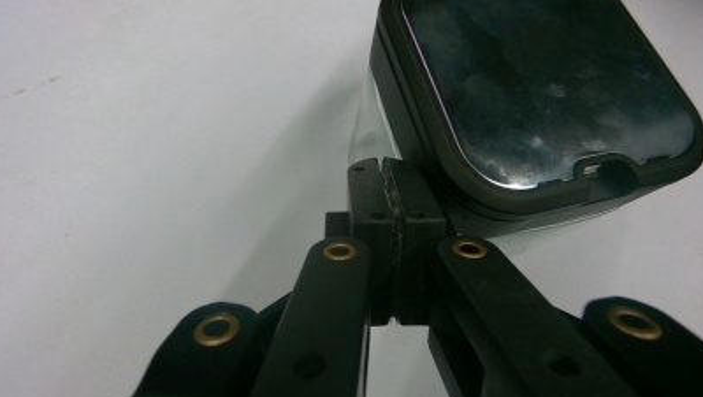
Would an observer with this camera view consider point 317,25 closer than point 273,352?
No

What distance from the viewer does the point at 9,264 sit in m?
0.143

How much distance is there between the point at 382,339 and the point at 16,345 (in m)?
0.130

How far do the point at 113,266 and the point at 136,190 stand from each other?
1.26 inches

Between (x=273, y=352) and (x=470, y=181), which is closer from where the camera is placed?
(x=273, y=352)

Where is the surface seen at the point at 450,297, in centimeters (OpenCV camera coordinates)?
(1.8, 1.9, 7.1)

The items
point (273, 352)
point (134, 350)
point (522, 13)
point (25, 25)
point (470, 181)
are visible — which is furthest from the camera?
point (25, 25)

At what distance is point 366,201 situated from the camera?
0.303 ft

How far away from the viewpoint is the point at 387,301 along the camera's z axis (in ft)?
0.282

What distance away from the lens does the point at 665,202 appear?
0.622ft

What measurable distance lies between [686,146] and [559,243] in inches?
3.11

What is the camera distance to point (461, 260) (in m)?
0.074

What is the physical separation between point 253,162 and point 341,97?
2.19 inches

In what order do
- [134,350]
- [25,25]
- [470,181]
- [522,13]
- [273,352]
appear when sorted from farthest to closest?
[25,25] > [134,350] > [522,13] > [470,181] > [273,352]

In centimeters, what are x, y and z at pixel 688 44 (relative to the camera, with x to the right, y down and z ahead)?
(21.3, -9.7, 23.8)

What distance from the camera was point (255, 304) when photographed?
0.485 feet

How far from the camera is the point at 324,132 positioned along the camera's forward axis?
0.182 m

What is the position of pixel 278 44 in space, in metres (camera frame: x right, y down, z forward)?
(-0.038, -0.081, 0.199)

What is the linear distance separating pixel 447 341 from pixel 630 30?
111mm

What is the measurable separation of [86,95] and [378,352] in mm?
172

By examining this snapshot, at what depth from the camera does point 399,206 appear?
90 mm

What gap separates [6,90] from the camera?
0.170m

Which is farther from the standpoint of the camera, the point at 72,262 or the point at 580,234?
the point at 580,234
